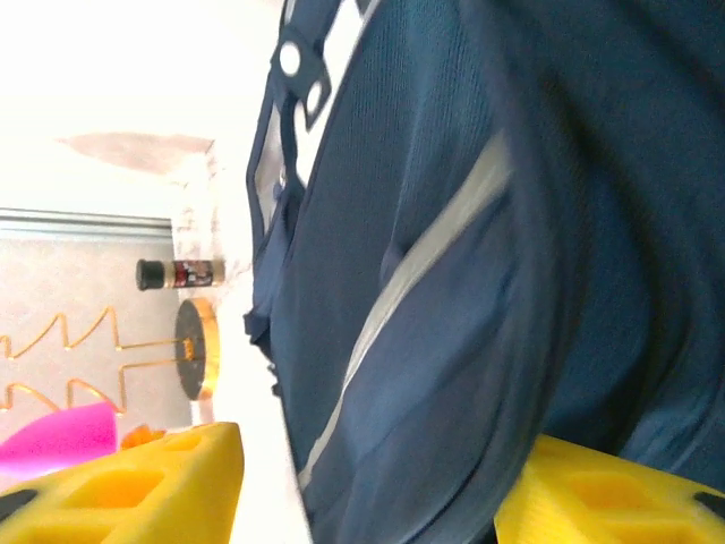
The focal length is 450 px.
Is point [45, 244] nearer to the camera than point [221, 49], or the other way round?
Answer: Point [221, 49].
what depth is point [88, 142] at
Answer: About 58.7 centimetres.
which is deeper point [171, 125] or point [105, 299]
Answer: Point [105, 299].
depth from camera for point [73, 238]
Answer: About 78.4 centimetres.
What is the distance between point [171, 125] and point [88, 142], measured point to point?
Answer: About 11.1 centimetres.
What is the distance between the camera and point [3, 172]?
Answer: About 61.5 centimetres.
